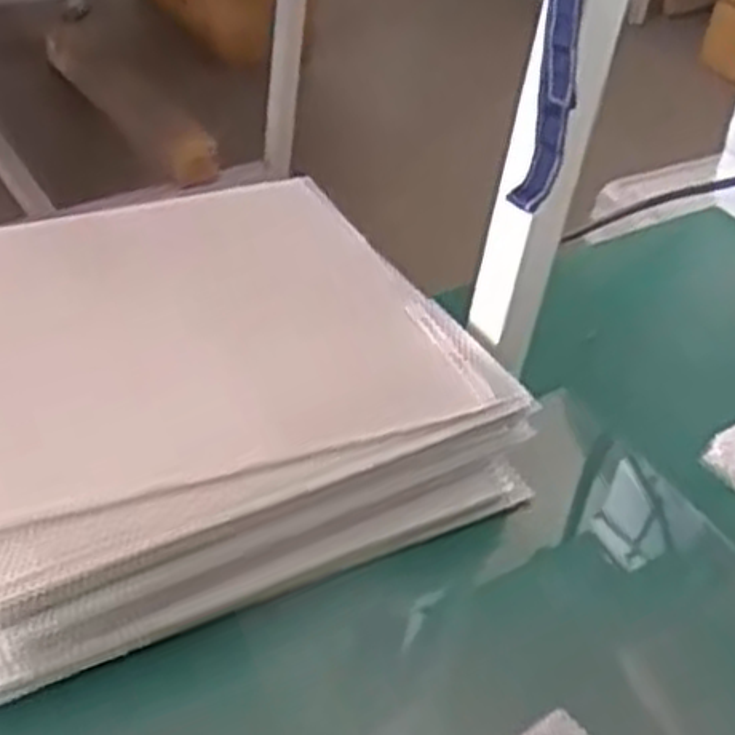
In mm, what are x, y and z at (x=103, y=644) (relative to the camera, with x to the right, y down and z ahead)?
(-135, 140, 562)

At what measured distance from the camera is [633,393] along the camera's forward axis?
32.89 inches

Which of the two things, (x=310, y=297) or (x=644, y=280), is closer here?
(x=310, y=297)

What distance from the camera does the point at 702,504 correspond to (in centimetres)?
84.5

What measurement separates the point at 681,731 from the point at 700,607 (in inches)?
2.98

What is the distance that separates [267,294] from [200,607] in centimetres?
21.9

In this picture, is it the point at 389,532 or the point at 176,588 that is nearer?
the point at 176,588

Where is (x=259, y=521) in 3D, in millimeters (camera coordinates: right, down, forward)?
(-57, 81, 585)

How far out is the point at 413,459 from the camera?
24.68 inches

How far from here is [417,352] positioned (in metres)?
0.70

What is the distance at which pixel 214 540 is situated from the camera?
574 millimetres

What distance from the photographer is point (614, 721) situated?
2.323ft

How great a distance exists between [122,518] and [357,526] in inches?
5.52

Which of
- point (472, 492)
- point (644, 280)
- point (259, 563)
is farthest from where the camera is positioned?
point (644, 280)

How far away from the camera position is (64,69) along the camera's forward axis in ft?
8.55

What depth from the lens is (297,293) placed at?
2.362 feet

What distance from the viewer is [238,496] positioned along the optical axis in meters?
0.58

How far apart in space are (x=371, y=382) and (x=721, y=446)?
0.690ft

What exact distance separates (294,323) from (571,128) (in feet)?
0.74

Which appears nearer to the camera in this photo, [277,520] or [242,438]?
[277,520]

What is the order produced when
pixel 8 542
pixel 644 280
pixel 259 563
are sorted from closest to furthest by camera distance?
pixel 8 542
pixel 259 563
pixel 644 280

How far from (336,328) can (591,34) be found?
9.86 inches

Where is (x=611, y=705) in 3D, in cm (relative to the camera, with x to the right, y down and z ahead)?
(15.0, 20.8, 70.9)
